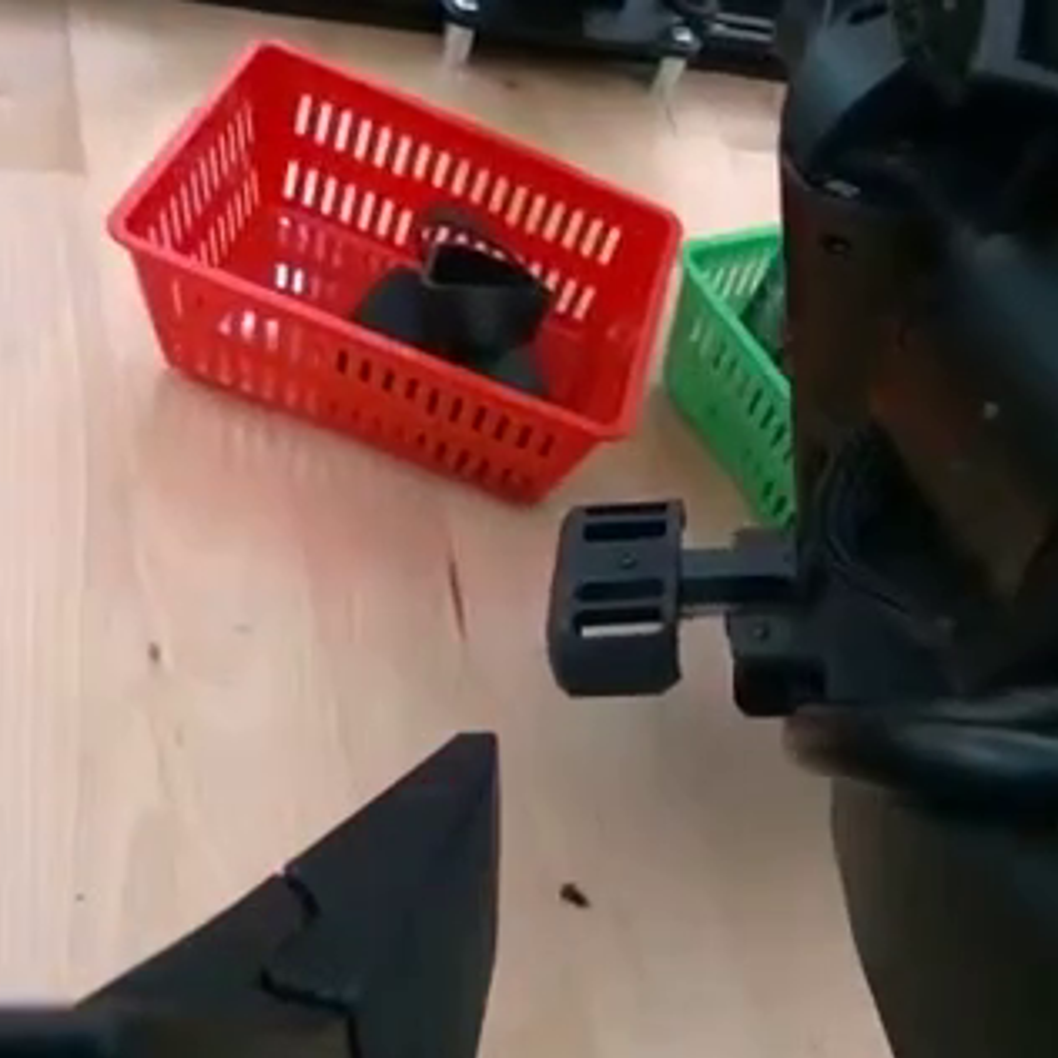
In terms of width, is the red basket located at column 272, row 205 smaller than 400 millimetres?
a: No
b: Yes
b
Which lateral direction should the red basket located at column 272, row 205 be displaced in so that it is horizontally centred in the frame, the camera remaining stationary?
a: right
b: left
a
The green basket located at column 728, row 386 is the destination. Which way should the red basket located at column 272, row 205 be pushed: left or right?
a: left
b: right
b
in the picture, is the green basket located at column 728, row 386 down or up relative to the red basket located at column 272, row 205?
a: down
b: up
a
